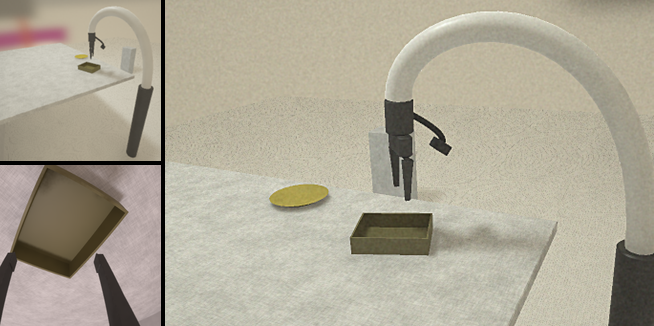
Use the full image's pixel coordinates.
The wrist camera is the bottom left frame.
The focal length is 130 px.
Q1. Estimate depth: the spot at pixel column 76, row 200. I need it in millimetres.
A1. Approximately 195mm.

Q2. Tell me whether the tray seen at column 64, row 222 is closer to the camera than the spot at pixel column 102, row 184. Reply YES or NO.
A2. NO.

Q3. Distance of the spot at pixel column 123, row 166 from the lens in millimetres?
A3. Approximately 169mm.

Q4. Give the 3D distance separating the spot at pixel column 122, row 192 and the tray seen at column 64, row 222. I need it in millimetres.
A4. Approximately 112mm.

